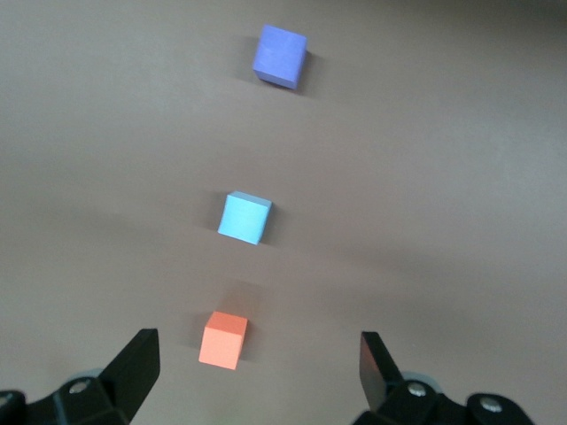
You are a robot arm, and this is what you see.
1. vertical gripper-frame offset to the blue block @ x=282, y=49?
[1] 245 millimetres down
[2] 245 millimetres up
[2] 245 millimetres up
2. Tell me whether the jaws would still fall short of the blue block @ x=282, y=49 once pushed 500 millimetres along their axis.
[1] Yes
[2] No
[2] No
3. how far left-right is the blue block @ x=282, y=49 relative to the hand
In millimeters, please. A rough figure will do.
9 millimetres right
